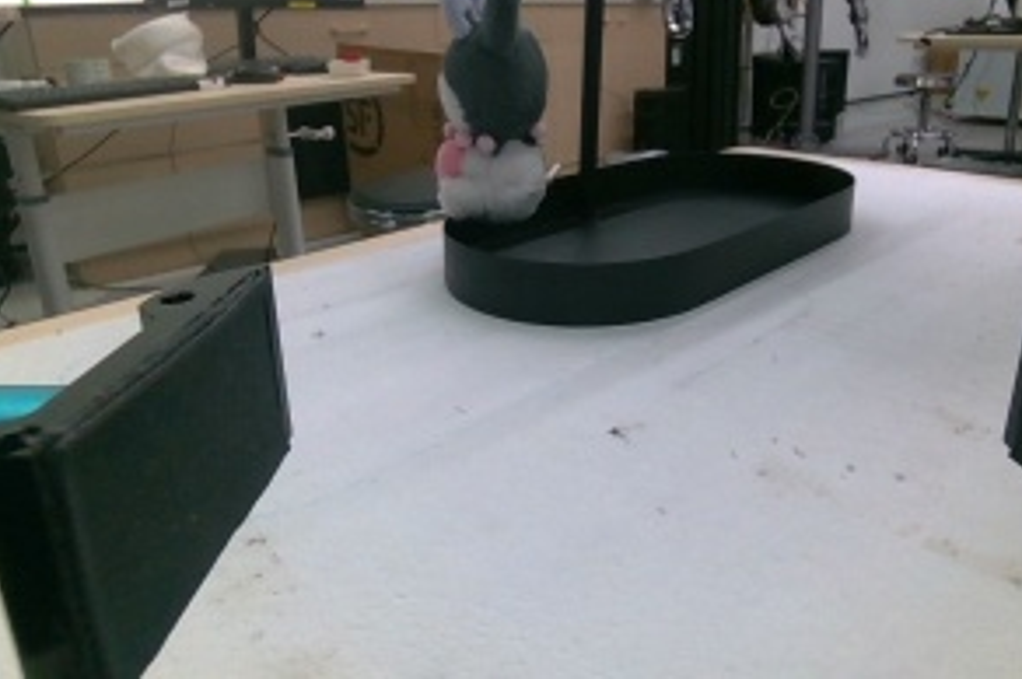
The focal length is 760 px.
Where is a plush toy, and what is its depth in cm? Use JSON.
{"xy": [495, 75], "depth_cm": 36.6}
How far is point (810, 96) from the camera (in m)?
3.17
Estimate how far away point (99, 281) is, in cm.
231.1
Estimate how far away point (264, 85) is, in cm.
151.7
